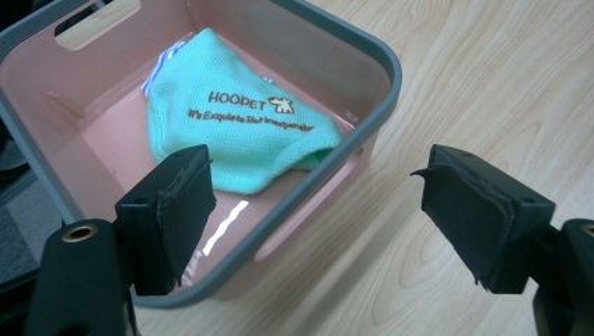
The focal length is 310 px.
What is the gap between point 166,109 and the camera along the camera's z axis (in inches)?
9.68

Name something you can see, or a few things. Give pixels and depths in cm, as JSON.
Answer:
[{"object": "teal knit cloth", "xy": [231, 137], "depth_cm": 22.5}, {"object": "pink bin", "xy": [378, 66], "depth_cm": 19.6}]

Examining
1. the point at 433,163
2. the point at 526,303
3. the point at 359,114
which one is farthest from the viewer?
the point at 359,114

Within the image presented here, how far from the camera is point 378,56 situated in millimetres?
190

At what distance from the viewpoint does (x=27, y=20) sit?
9.49 inches

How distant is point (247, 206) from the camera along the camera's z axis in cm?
24.0

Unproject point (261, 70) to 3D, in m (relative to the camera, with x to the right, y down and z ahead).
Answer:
(-0.036, -0.097, 0.301)

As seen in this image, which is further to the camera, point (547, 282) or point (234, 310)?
point (234, 310)

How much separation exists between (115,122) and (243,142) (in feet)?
0.503

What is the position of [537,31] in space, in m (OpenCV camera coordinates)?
(0.229, -0.131, 0.288)

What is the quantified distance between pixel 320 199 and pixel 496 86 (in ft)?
0.643

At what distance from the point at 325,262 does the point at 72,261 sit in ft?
0.578

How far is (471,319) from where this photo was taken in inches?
7.50

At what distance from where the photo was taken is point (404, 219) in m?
0.223

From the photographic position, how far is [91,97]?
11.85 inches

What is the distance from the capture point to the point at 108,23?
11.93 inches

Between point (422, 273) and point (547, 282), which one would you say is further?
point (422, 273)
